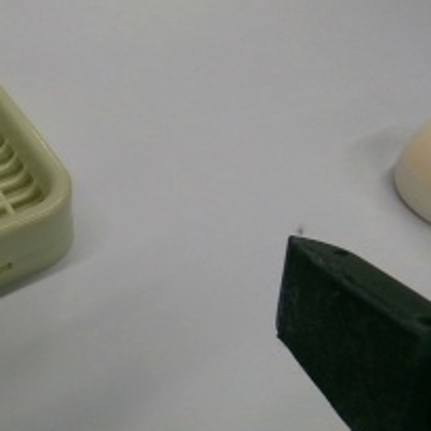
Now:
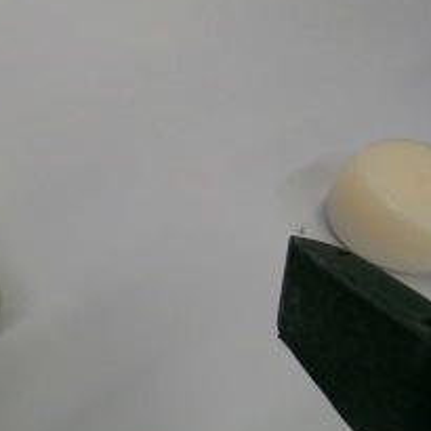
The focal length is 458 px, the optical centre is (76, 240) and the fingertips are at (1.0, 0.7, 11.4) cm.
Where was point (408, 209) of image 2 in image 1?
out of view
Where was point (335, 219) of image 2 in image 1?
[405, 186]
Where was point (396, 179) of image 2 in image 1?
out of view
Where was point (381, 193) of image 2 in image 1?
out of view
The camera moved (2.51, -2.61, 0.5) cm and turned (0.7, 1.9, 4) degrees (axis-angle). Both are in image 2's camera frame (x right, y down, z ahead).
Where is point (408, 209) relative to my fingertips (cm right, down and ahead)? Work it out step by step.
Match in image 1: out of view, so can't triangulate
Depth ≈ 20.1 cm
Right of the camera ≈ 14.8 cm
Down from the camera ≈ -1.4 cm
Offset = (right, down, depth) - fingertips = (14.8, -1.4, 20.1) - (1.0, 0.7, 11.4) = (13.8, -2.1, 8.7) cm
Between the fingers? no
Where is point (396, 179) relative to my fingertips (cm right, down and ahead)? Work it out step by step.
Match in image 1: out of view, so can't triangulate
Depth ≈ 21.0 cm
Right of the camera ≈ 14.9 cm
Down from the camera ≈ -2.8 cm
Offset = (right, down, depth) - fingertips = (14.9, -2.8, 21.0) - (1.0, 0.7, 11.4) = (13.9, -3.5, 9.6) cm
Between the fingers? no
